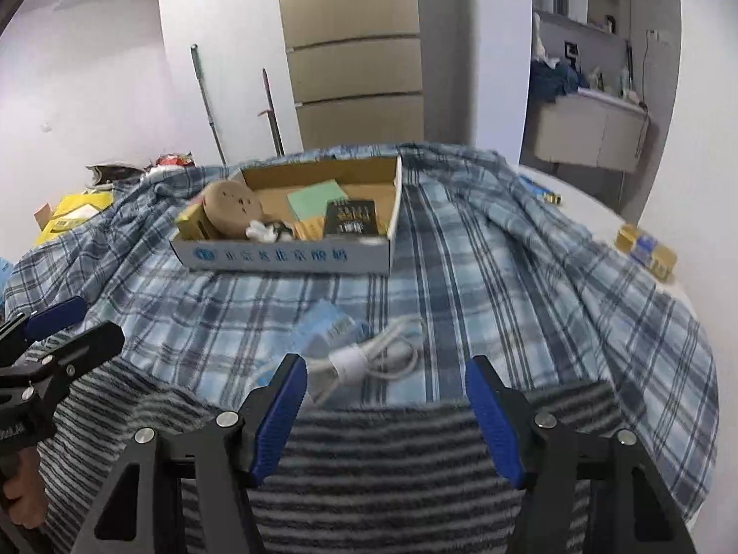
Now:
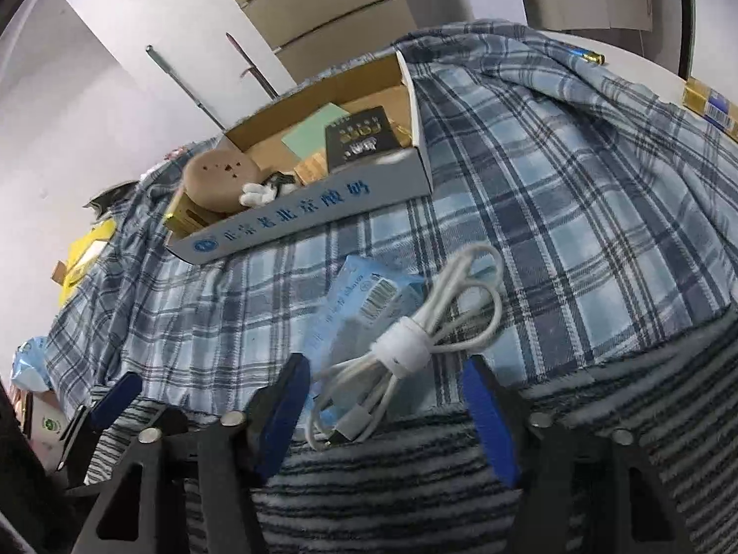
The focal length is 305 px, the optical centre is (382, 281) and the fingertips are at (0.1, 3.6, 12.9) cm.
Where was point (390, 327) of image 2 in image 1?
[344, 349]
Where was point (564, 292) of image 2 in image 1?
[464, 357]
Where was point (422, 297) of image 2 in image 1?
[366, 339]
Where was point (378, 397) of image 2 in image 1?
[319, 392]
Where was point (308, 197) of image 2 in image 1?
[302, 249]
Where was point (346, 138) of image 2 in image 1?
[342, 216]
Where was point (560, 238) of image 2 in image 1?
[471, 324]
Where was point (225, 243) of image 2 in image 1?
[223, 259]
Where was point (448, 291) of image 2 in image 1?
[389, 338]
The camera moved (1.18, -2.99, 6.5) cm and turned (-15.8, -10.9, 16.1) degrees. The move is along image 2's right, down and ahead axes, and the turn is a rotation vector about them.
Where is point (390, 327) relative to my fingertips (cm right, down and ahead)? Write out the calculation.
Same point in image 1: (344, 349)
Lens distortion: small
With the camera's turn undone = (344, 349) rotated by (15.8, 10.9, -16.1) degrees = (410, 264)
Parallax in y = 264 - 327 = -63 px
Pixels from centre = 264 - 281 = -17 px
Depth = (focal length * move down - pixels from centre * move ahead) / parallax = (305 * (-2.99) - (-17) * 6.5) / (-63) = (-911.95 - (-110.5)) / (-63) = -801.45 / (-63) = 12.7 cm
Right of the camera = (x - centre x) * depth / focal length = (390 - 382) * 12.7 / 305 = 0.3 cm
Down from the camera = (y - centre y) * depth / focal length = (327 - 281) * 12.7 / 305 = 1.9 cm
From the fingertips = (right, down, depth) - fingertips = (0.3, 1.9, 12.7) - (0.1, 3.6, 12.9) = (0.2, -1.7, -0.2) cm
Would closing now pinch that exact spot? maybe
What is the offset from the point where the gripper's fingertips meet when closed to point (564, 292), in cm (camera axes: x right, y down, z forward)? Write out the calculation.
Same point in image 1: (464, 357)
Lens distortion: large, but it has little effect on this depth
With the camera's turn undone = (464, 357) rotated by (15.8, 10.9, -16.1) degrees = (535, 239)
Parallax in y = 239 - 292 = -53 px
Pixels from centre = 239 - 281 = -42 px
Depth = (focal length * move down - pixels from centre * move ahead) / parallax = (305 * (-2.99) - (-42) * 6.5) / (-53) = (-911.95 - (-273)) / (-53) = -638.95 / (-53) = 12.1 cm
Right of the camera ≈ 8.3 cm
Down from the camera ≈ 0.5 cm
From the fingertips = (right, down, depth) - fingertips = (8.3, 0.5, 12.1) - (0.1, 3.6, 12.9) = (8.2, -3.1, -0.8) cm
Would closing now pinch that exact spot? no
